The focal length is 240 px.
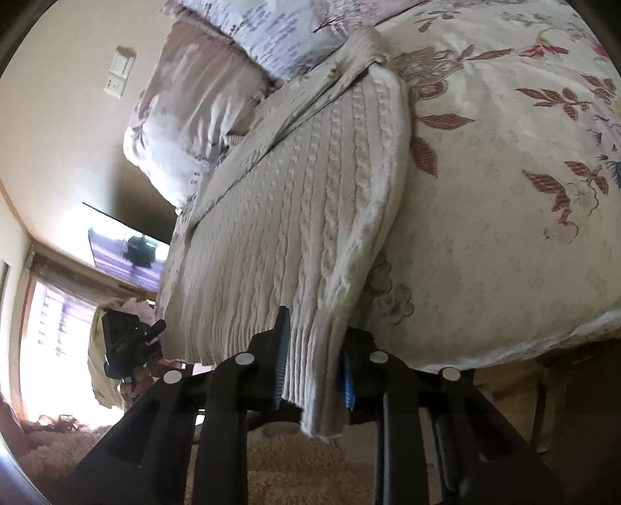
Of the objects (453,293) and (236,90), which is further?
(236,90)

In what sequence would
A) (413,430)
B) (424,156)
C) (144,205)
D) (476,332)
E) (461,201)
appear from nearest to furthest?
1. (413,430)
2. (476,332)
3. (461,201)
4. (424,156)
5. (144,205)

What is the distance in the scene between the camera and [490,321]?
0.239 feet

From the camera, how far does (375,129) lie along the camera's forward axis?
0.153 m

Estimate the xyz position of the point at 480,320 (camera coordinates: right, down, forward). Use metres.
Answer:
(0.070, 0.027, 0.077)

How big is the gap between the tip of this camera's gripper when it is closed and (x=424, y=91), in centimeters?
18.7

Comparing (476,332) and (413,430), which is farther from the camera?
(476,332)

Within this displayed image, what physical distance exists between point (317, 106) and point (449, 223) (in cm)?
20.8

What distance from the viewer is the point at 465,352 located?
3.03 inches

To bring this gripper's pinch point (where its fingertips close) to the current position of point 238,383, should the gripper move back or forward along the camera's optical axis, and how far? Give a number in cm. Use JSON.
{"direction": "back", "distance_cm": 6.4}

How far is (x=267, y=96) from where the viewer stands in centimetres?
41.5

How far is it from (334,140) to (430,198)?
10.7 cm

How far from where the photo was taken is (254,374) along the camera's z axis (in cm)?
7.2

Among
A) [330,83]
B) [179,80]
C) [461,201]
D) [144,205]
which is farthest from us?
[144,205]

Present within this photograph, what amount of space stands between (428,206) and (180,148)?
56.9 centimetres

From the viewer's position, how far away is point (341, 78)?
0.683 ft

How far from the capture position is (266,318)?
16.4 centimetres

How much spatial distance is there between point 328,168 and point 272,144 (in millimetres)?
144

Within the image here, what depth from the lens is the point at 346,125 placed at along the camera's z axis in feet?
0.592

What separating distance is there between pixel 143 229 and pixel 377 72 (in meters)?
1.281

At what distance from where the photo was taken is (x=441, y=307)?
92mm

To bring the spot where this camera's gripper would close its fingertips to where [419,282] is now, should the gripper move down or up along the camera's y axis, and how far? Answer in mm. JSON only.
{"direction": "up", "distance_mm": 23}

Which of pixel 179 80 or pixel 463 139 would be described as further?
pixel 179 80

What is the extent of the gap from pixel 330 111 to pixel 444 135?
135 mm

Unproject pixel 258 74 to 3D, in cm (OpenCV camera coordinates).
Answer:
(-10.8, -37.2, 38.9)

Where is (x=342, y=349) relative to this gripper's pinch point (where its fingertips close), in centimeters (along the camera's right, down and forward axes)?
(1.2, 0.3, -3.7)

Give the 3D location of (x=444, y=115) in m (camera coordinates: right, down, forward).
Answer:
(0.089, -0.091, 0.120)
